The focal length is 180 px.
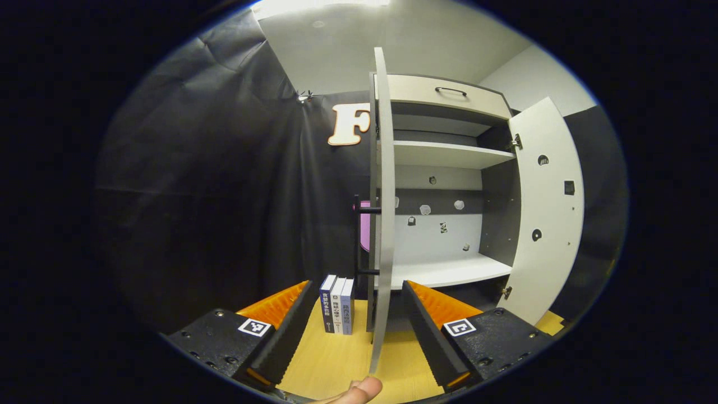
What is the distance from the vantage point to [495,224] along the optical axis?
31.1 centimetres

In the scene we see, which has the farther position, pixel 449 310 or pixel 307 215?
pixel 307 215

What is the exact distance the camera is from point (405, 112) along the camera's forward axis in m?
0.285

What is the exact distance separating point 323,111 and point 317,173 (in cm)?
23.0

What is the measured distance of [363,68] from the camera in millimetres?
517

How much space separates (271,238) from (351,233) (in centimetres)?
23.4

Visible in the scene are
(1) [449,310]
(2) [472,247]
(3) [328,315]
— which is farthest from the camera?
(2) [472,247]

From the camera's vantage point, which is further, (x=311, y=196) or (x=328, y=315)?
(x=311, y=196)

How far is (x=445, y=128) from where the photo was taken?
34.1 centimetres

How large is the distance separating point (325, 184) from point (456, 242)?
384mm

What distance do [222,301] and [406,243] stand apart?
0.562m

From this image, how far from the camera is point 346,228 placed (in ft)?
1.606

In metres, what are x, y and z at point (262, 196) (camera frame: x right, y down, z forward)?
(-0.268, -0.027, 0.451)

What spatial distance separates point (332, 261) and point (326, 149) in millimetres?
367

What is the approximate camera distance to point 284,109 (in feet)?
1.371

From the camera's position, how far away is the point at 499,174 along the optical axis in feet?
0.965

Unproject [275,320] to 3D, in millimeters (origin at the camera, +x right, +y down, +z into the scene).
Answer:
(-49, 78, 77)

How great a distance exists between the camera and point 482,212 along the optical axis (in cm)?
37.2

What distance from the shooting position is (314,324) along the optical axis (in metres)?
0.346

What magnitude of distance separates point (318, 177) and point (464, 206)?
392mm

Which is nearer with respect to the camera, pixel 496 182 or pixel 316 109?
pixel 496 182

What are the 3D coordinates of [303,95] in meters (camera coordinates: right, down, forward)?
(-0.187, -0.420, 0.483)

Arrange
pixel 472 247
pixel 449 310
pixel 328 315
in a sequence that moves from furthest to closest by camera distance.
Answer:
pixel 472 247, pixel 328 315, pixel 449 310
